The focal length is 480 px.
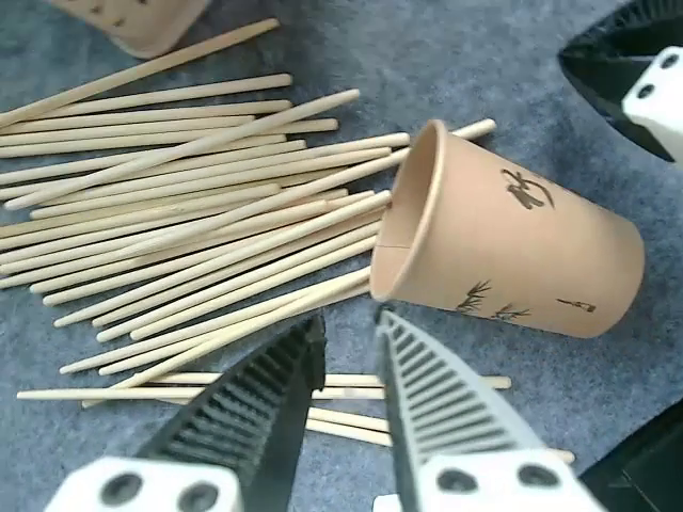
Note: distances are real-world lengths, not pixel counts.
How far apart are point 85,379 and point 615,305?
0.851ft

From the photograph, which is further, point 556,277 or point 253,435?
point 556,277

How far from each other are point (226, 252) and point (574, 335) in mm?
163

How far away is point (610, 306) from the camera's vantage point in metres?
0.183

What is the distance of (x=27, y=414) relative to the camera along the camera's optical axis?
0.270 meters

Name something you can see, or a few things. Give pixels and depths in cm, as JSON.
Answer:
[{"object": "cup", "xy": [511, 244], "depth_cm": 16.8}]

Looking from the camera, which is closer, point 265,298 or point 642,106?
point 642,106

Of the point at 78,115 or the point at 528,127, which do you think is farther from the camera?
the point at 78,115

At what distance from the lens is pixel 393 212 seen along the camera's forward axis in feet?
0.734

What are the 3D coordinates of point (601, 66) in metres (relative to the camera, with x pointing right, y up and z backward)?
(0.093, 0.068, -0.173)

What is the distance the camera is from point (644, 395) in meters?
0.230

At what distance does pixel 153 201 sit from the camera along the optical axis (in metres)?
0.243

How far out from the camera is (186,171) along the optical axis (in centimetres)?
23.9

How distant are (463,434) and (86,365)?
0.234 meters

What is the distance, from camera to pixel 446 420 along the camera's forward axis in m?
0.091

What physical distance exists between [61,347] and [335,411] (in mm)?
153

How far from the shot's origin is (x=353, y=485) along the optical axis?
0.250 m

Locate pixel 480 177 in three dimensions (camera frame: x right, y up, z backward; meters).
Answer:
(0.048, 0.027, -0.166)
